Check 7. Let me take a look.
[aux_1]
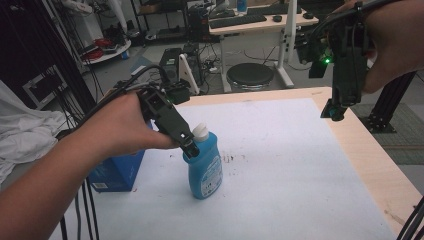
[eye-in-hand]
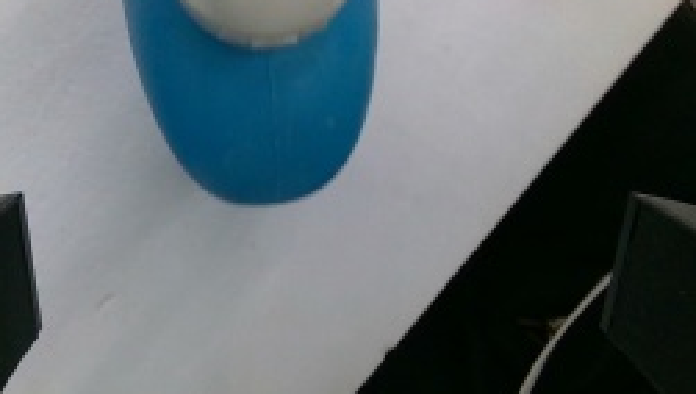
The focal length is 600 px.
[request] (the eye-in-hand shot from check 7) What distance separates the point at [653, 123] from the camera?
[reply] 0.423 m
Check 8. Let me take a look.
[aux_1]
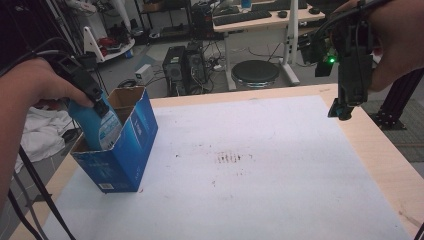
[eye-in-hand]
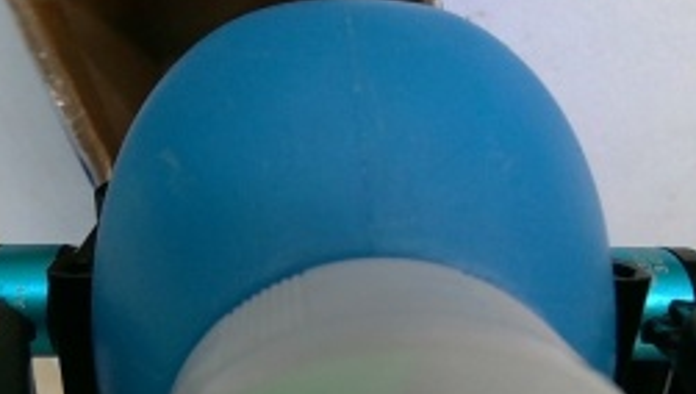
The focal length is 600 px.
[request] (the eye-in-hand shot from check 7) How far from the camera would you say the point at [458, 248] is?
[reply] 0.314 m
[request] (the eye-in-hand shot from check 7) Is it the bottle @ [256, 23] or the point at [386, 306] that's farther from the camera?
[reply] the point at [386, 306]
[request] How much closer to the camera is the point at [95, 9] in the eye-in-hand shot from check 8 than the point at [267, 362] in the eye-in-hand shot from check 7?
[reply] 0.097 m
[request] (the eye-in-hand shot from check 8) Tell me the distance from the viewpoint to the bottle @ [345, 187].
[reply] 0.083 m
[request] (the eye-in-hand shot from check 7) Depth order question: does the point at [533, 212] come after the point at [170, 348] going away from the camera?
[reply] yes
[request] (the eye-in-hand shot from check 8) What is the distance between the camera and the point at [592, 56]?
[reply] 0.335 m
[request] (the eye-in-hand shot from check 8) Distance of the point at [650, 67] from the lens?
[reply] 0.341 m
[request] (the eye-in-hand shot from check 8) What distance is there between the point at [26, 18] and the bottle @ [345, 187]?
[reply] 0.103 m
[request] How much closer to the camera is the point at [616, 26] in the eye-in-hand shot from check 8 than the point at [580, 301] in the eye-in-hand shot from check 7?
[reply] 0.102 m
